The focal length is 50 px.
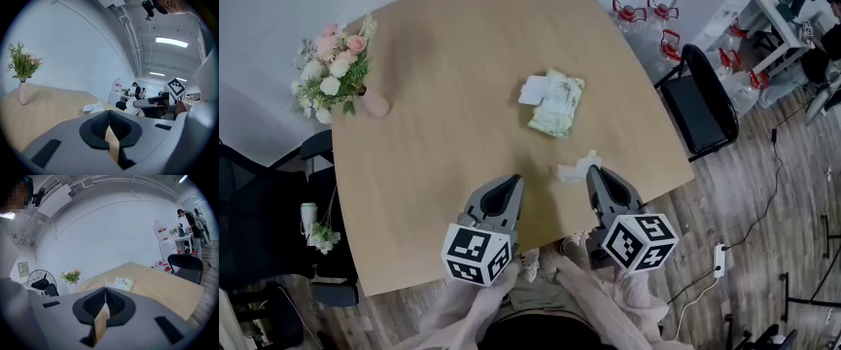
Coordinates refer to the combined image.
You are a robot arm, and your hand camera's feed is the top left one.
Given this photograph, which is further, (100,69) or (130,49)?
(130,49)

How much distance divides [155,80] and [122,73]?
383.7 cm

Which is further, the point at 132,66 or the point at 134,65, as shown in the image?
the point at 134,65

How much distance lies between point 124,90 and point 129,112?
83.63 inches

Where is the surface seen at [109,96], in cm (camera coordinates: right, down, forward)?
(0.6, 30.5, 165.1)

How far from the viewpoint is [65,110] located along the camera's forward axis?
0.252 meters

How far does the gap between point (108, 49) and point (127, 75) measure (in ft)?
5.999

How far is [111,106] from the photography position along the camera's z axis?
1.944 ft

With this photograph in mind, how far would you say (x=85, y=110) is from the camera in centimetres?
28.9

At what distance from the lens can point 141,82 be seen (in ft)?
13.881

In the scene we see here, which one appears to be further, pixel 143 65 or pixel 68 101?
pixel 143 65

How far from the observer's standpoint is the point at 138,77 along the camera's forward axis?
4.435 m

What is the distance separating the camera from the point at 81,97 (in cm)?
58.2

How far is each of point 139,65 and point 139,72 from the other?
1059 mm

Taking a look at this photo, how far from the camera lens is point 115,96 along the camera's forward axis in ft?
5.039

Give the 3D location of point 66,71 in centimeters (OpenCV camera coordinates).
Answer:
(-63.6, -22.1, 61.9)

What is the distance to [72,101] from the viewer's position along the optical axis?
41.3cm
